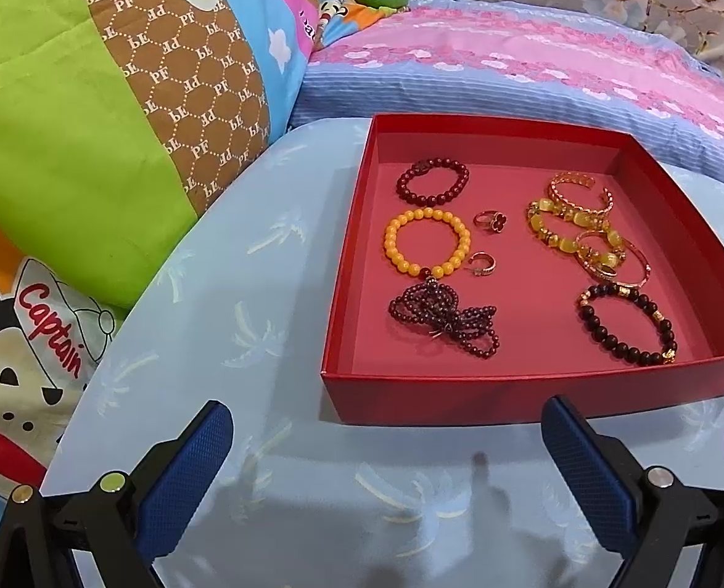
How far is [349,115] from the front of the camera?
1.458ft

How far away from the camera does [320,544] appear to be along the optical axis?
13.7cm

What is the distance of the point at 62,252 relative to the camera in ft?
0.655

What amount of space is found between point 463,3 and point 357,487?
1.129 meters

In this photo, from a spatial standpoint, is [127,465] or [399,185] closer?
[127,465]

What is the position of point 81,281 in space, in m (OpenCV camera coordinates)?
(-0.205, -0.008, 0.221)

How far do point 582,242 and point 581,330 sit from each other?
0.082m

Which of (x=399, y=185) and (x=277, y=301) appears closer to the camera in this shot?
(x=277, y=301)

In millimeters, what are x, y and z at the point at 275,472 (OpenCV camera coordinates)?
(-41, 83, 161)

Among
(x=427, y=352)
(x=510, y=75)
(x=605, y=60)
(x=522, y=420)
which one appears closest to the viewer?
(x=522, y=420)

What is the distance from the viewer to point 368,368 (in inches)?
7.54

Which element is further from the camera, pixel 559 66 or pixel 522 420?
pixel 559 66

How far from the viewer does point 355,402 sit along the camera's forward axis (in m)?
0.151

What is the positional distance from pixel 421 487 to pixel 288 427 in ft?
0.228

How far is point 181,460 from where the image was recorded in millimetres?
81

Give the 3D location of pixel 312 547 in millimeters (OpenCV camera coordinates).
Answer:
(-23, 109, 137)

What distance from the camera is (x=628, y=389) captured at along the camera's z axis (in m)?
0.131

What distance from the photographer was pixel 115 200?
0.226 metres

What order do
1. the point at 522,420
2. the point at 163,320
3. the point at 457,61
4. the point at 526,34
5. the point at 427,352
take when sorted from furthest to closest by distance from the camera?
the point at 526,34
the point at 457,61
the point at 163,320
the point at 427,352
the point at 522,420

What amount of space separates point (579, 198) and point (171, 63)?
0.360 metres

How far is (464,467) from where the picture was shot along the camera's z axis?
0.507 feet

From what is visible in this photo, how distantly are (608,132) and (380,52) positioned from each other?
0.347m

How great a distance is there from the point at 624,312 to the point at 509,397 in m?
0.122
